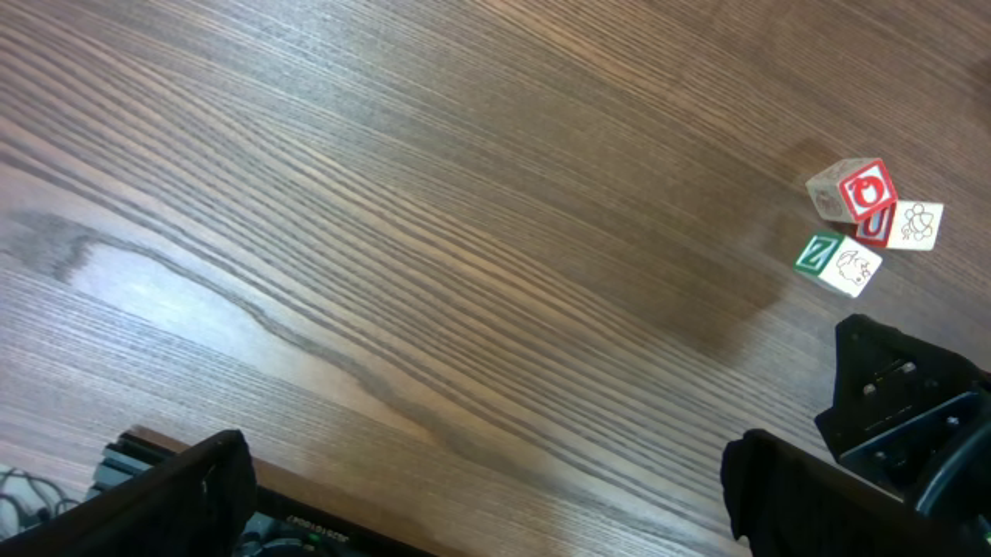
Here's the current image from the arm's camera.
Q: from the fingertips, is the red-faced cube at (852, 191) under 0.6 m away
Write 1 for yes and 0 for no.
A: 1
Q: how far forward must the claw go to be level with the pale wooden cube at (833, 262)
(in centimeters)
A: About 21.2 cm.
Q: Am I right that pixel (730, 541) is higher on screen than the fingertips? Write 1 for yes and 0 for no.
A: 0.
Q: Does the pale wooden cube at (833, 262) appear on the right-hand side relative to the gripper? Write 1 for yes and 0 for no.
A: 1
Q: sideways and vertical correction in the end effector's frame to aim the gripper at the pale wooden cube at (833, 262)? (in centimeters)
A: Right by 20.9 cm, then down by 5.4 cm.
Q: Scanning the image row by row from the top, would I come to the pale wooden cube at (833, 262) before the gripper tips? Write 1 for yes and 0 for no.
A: 1.
